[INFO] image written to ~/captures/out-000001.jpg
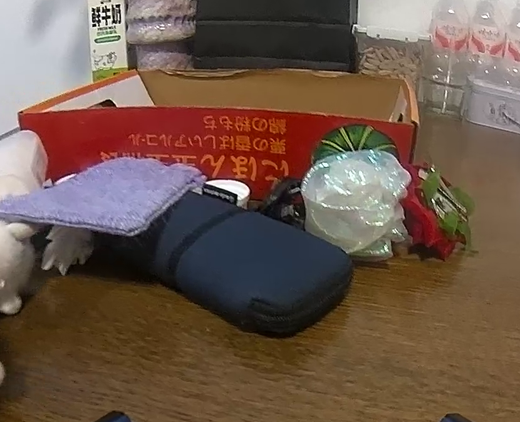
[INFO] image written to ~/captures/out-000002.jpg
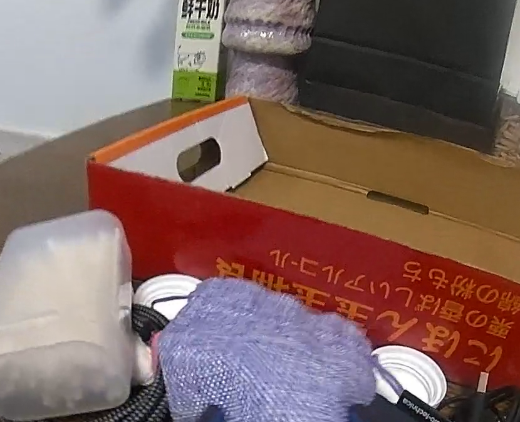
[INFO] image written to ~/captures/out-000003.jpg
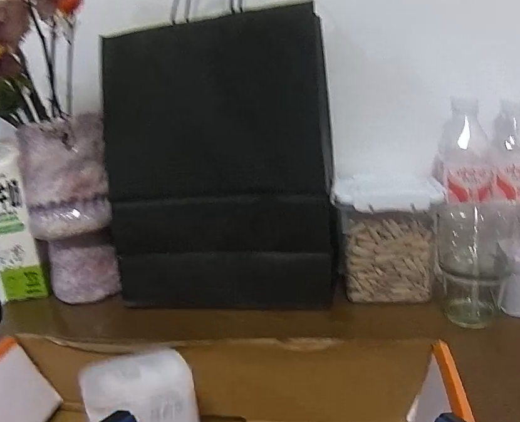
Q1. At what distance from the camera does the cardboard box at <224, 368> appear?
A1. Depth: 311 millimetres.

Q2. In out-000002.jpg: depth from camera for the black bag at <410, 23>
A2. It's about 559 millimetres away.

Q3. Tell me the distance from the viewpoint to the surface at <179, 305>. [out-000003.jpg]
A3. Approximately 543 millimetres.

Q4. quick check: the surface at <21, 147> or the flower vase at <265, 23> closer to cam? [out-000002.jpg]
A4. It looks like the flower vase at <265, 23> is nearer.

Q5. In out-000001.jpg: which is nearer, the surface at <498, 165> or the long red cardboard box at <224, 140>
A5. Should be the long red cardboard box at <224, 140>.

